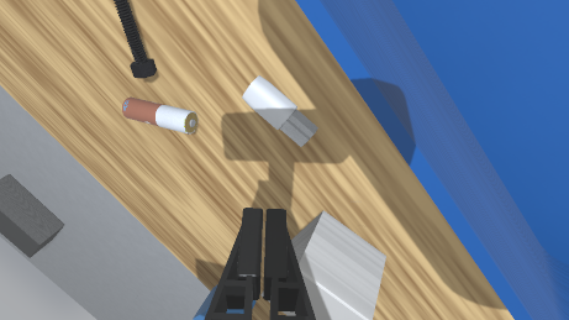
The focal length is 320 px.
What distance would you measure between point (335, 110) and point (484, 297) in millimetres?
140

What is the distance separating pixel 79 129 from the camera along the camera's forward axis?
0.26 m

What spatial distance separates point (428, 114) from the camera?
106 millimetres

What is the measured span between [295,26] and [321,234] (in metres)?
0.11

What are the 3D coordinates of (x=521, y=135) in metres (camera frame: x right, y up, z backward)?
(0.093, 0.009, -0.135)

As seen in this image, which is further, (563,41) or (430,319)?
(430,319)

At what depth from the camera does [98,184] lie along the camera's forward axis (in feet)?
5.82

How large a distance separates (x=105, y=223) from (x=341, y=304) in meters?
2.24

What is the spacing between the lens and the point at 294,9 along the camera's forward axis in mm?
144

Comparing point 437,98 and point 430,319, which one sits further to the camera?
point 430,319

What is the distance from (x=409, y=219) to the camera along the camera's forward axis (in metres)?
0.18

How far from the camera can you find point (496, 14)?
0.384ft

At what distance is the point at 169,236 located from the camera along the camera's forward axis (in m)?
0.30

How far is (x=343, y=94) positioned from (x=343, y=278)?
98 millimetres

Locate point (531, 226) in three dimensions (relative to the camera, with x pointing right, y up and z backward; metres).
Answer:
(0.112, -0.031, -0.154)

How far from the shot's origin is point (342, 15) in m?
0.08
